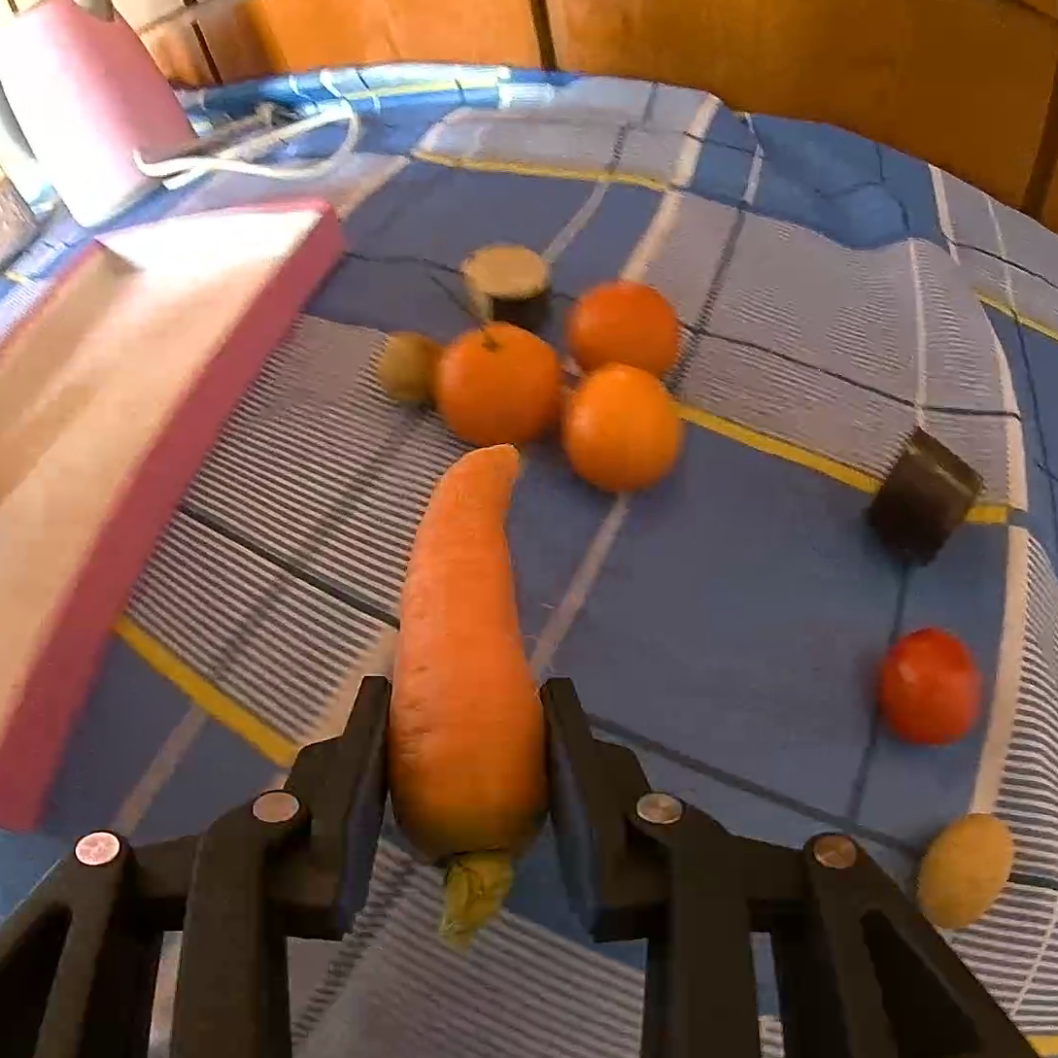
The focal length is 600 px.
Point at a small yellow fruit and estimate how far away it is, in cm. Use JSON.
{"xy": [405, 366], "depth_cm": 19.9}
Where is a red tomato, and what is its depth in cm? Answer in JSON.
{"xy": [928, 682], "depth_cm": 11.0}
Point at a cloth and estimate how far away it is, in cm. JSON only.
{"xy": [853, 296], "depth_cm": 20.8}
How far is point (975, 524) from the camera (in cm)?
14.1
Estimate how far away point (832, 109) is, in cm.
27.8
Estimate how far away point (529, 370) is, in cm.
17.6
